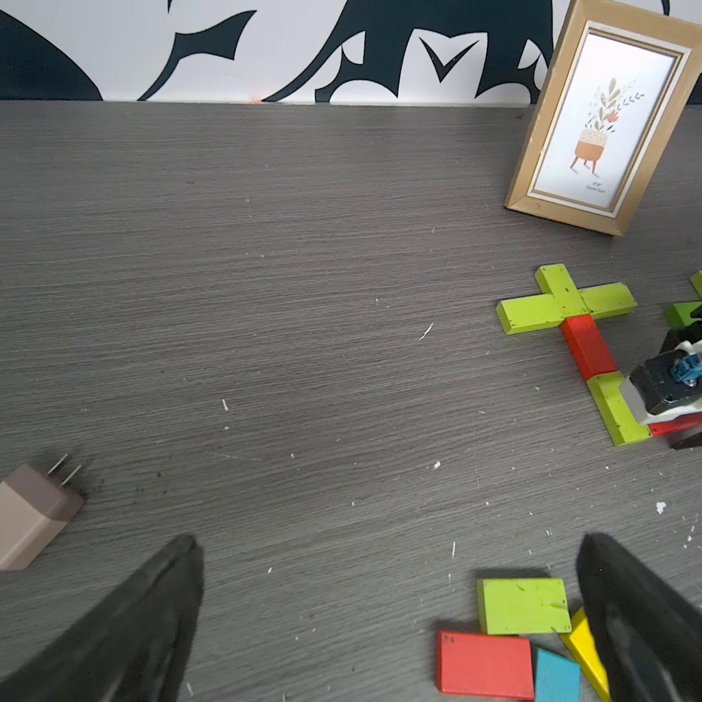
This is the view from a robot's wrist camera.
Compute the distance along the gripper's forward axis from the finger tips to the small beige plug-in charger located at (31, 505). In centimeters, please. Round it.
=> 11
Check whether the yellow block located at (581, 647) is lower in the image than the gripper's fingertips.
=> yes
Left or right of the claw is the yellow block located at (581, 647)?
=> right
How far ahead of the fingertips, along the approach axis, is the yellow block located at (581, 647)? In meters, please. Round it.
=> 0.08
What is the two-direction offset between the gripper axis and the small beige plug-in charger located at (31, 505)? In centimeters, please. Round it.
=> left 22, then down 11
